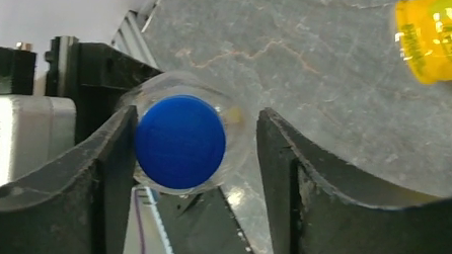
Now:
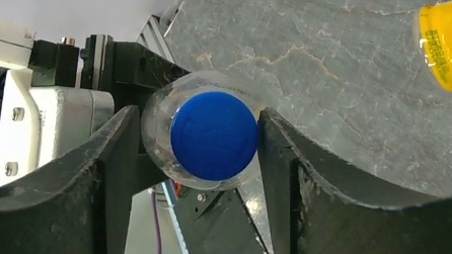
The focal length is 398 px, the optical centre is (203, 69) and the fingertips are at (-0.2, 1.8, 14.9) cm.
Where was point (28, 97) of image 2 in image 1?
out of view
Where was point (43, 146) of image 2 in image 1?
out of view
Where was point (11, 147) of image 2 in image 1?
out of view
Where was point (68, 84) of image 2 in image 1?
[25, 92]
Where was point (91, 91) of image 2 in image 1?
[50, 98]
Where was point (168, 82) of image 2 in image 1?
[139, 83]
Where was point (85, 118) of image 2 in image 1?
[43, 127]
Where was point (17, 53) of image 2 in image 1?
out of view
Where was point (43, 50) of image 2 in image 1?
out of view
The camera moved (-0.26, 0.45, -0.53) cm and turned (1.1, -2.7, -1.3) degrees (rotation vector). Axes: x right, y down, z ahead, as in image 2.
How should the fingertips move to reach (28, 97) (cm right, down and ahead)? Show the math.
Match in image 1: out of view, so can't triangulate
Depth ≈ 14.8 cm
Right of the camera = (x − centre x) × depth ÷ focal length = (28 − 203) × 14.8 ÷ 398 = -6.5 cm
Down from the camera = (y − centre y) × depth ÷ focal length = (97 − 69) × 14.8 ÷ 398 = 1.0 cm
Offset = (right, down, depth) − fingertips = (-6.5, 1.0, 14.8) − (-0.2, 1.8, 14.9) = (-6.3, -0.8, -0.1) cm
If I closed now, would that point be between the fingertips? no
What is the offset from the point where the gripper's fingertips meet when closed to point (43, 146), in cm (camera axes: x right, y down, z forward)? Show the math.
Match in image 1: out of view, so can't triangulate
Depth ≈ 13.9 cm
Right of the camera = (x − centre x) × depth ÷ focal length = (43 − 203) × 13.9 ÷ 398 = -5.6 cm
Down from the camera = (y − centre y) × depth ÷ focal length = (146 − 69) × 13.9 ÷ 398 = 2.7 cm
Offset = (right, down, depth) − fingertips = (-5.6, 2.7, 13.9) − (-0.2, 1.8, 14.9) = (-5.4, 0.9, -1.0) cm
If I closed now, would that point be between the fingertips? no
